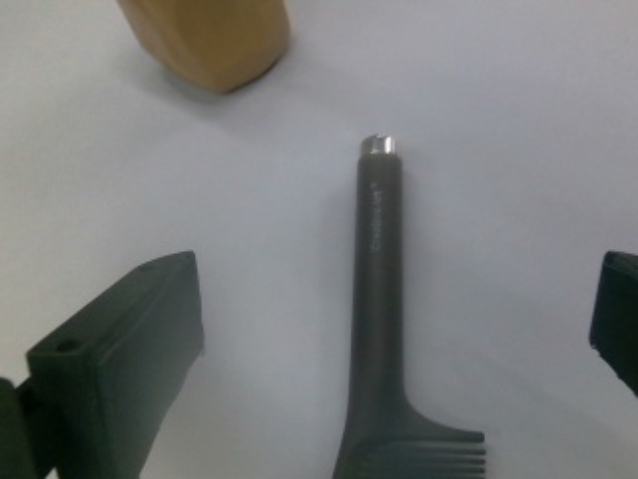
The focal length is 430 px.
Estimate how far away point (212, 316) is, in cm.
17.7
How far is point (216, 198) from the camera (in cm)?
20.1
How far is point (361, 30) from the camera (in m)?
0.237
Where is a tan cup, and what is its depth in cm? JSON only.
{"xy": [208, 34], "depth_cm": 19.8}
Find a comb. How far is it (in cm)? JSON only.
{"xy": [379, 328], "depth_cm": 15.1}
